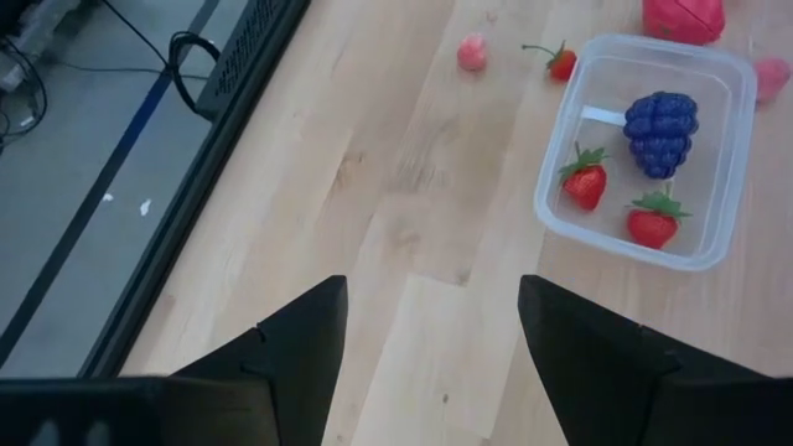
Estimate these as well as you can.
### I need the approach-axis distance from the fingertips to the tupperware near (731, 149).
17.8 cm

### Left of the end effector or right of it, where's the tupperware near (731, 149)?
right

